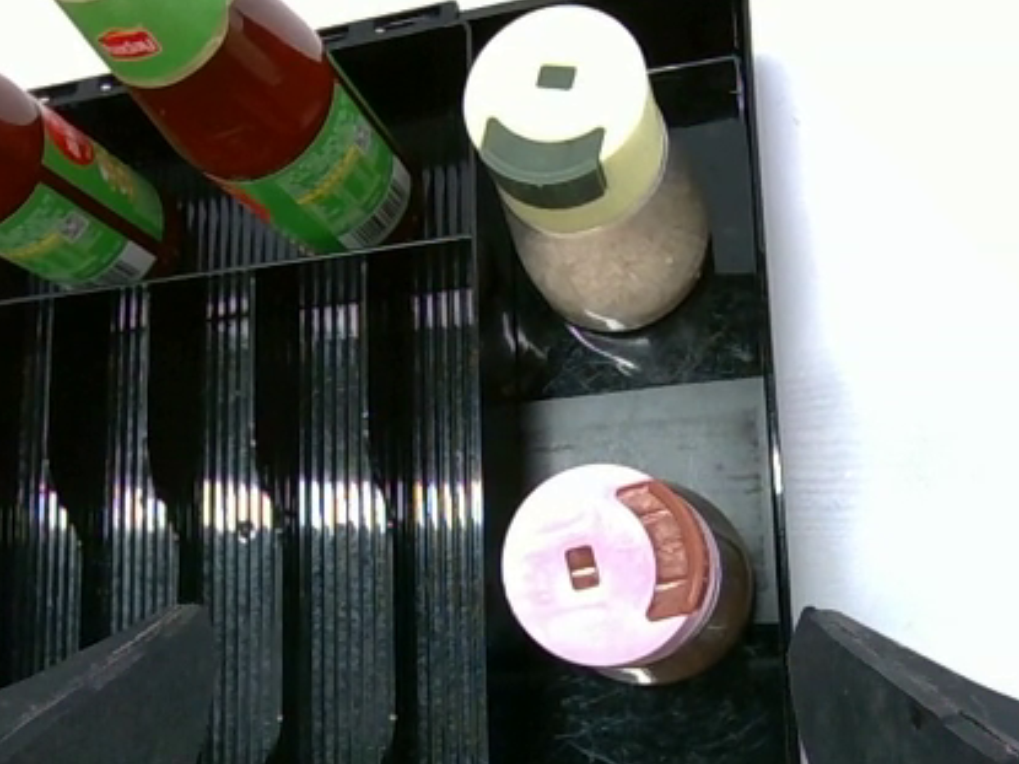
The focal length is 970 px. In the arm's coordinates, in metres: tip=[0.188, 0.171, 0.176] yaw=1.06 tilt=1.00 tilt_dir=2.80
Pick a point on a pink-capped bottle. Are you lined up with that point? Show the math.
Pink-capped bottle: pixel (600, 573)
Spot straight below the gripper: (584, 625)
Error right in the image ~ 0.004 m
Error up in the image ~ 0.011 m
Image right, in the arm's axes = (cos(yaw), sin(yaw)) = (cos(1.06), sin(1.06)) = (0.489, 0.872)
Image up, in the arm's axes = (-sin(yaw), cos(yaw)) = (-0.872, 0.489)
Move = error right * image right + error up * image up = 0.004 * (0.489, 0.872) + 0.011 * (-0.872, 0.489) = (-0.008, 0.009) m
Goal = tip + move = (0.188, 0.171) + (-0.008, 0.009) = (0.180, 0.180) m
Distance to move = sqrt((-0.008)**2 + 0.009**2) = 0.012 m
Lined up (within 0.02 m)? 0.012 < 0.02, so yes
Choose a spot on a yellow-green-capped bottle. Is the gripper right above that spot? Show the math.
Yellow-green-capped bottle: pixel (563, 119)
Spot straight below the gripper: (584, 625)
Error right in the image ~ -0.004 m
Error up in the image ~ 0.122 m
Image right, in the arm's axes = (cos(yaw), sin(yaw)) = (cos(1.06), sin(1.06)) = (0.489, 0.872)
Image up, in the arm's axes = (-sin(yaw), cos(yaw)) = (-0.872, 0.489)
Move = error right * image right + error up * image up = -0.004 * (0.489, 0.872) + 0.122 * (-0.872, 0.489) = (-0.108, 0.056) m
Goal = tip + move = (0.188, 0.171) + (-0.108, 0.056) = (0.080, 0.227) m
Distance to move = sqrt((-0.108)**2 + 0.056**2) = 0.122 m
Lined up (within 0.02 m)? 0.122 >= 0.02, so no
